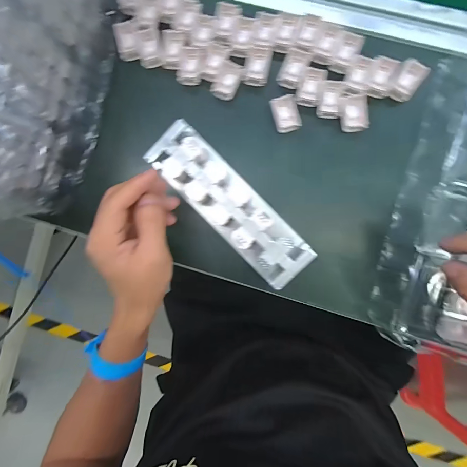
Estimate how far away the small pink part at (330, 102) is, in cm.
30.8
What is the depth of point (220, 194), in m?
0.280
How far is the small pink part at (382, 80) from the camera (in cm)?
29.8
